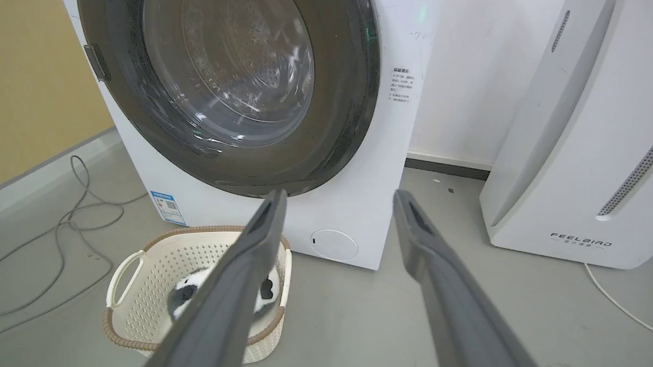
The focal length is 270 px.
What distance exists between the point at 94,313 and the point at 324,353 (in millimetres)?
512

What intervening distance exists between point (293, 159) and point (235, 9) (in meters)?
0.245

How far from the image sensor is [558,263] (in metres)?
0.695

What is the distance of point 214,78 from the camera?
500mm

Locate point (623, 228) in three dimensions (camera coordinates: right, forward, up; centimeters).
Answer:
(68.6, 57.4, -10.6)

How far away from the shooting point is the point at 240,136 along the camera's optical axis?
528 millimetres

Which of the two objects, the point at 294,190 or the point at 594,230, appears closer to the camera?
the point at 294,190

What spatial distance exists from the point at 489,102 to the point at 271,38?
2.313 ft

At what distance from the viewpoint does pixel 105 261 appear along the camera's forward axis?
693 millimetres

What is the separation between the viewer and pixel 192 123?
52.1 cm

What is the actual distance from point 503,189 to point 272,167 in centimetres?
60.7

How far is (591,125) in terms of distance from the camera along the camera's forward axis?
46.1 centimetres

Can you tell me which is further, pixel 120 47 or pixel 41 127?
pixel 41 127

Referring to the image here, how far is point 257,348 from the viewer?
440 mm

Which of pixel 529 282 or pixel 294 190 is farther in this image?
pixel 529 282

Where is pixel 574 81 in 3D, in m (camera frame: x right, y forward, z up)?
(0.458, 0.466, 0.189)

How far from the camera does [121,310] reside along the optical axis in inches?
18.03

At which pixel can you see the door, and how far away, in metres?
[347, 124], 0.389 metres
